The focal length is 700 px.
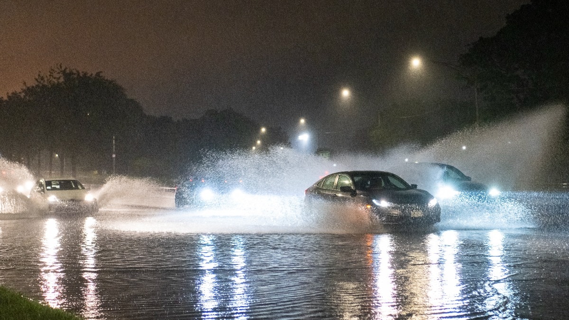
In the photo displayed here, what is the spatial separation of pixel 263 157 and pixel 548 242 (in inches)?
2481

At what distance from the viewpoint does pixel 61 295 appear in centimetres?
792

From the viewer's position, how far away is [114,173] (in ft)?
235

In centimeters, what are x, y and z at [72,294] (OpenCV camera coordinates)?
(-240, 152, 798)

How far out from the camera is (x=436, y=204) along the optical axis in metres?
15.9

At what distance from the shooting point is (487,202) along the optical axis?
20.9m

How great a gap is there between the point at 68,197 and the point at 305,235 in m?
11.9

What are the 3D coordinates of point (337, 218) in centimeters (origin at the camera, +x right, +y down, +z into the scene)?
(125, 136, 1647)

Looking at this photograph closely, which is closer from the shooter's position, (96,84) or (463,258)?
(463,258)

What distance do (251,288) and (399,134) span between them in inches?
2166

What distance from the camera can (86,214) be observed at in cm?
2309

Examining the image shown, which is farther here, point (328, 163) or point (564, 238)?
point (328, 163)

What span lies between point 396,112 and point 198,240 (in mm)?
57284

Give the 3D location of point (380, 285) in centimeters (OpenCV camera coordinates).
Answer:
(115, 150, 846)

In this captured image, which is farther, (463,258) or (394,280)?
(463,258)

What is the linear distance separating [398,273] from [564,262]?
274 centimetres

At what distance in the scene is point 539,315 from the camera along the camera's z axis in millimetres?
6727

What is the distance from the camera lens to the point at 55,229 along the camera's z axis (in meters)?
16.8

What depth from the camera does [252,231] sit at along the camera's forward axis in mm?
15766

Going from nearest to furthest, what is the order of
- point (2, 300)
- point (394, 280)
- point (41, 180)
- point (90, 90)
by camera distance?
point (2, 300) < point (394, 280) < point (41, 180) < point (90, 90)

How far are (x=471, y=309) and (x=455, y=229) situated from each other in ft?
28.8

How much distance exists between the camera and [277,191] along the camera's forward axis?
37.1 m

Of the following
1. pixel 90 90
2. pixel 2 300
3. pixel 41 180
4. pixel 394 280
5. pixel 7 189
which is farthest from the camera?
pixel 90 90
